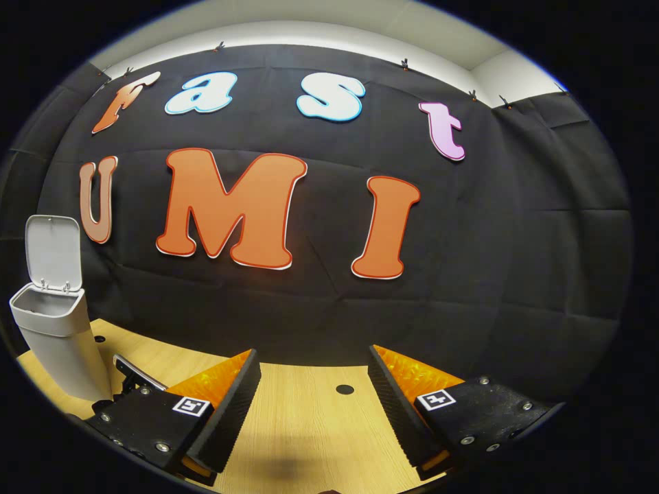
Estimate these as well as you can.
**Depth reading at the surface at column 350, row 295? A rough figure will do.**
roughly 565 mm

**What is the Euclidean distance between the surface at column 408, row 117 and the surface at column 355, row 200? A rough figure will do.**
roughly 382 mm

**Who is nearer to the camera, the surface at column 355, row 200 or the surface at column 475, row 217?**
the surface at column 355, row 200

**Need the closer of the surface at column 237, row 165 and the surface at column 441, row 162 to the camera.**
the surface at column 237, row 165

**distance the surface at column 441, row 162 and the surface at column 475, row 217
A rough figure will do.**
roughly 237 mm

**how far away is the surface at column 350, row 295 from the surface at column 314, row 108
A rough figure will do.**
roughly 584 mm

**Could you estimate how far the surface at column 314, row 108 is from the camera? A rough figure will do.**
roughly 488 mm

